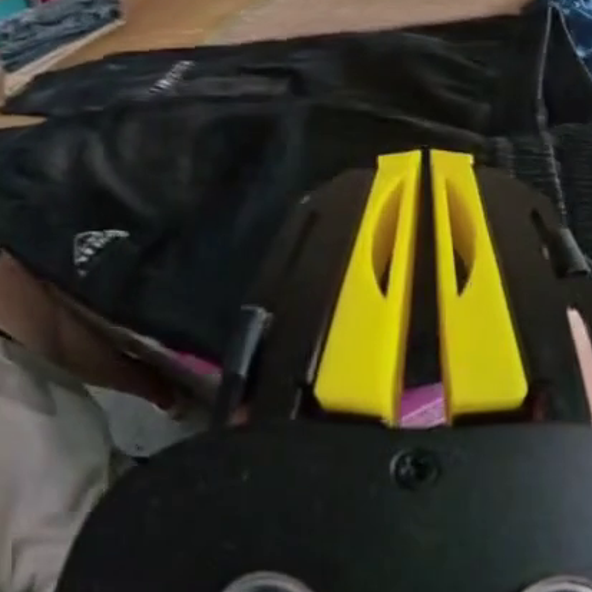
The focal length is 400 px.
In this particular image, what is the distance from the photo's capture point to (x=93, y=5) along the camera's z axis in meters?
0.948

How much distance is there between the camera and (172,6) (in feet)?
3.229

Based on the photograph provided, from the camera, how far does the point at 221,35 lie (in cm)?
72.0

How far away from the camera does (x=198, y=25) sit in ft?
2.620
